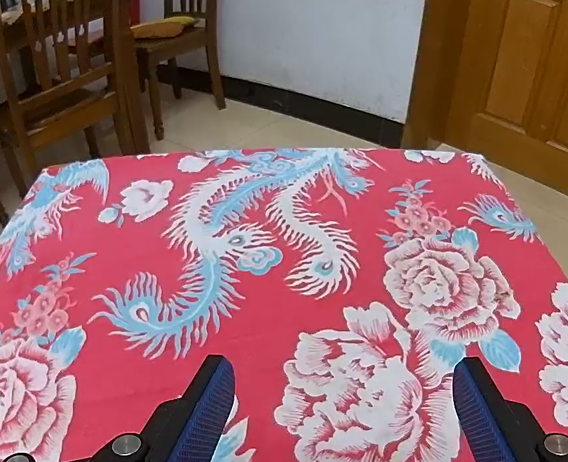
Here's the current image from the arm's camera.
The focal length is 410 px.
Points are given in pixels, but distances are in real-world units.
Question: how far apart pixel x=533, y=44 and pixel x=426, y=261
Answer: About 137.5 cm.

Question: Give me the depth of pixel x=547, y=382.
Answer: About 23.4 cm.

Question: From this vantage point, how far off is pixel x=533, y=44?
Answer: About 120.0 cm.

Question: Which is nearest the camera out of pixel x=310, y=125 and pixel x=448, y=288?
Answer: Pixel x=448, y=288.

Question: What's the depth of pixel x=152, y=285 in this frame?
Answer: About 32.1 cm.

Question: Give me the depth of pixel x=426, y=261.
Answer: About 33.6 cm.

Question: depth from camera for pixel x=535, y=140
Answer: About 137.6 cm.

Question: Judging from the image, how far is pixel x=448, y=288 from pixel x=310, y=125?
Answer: About 156.8 cm.

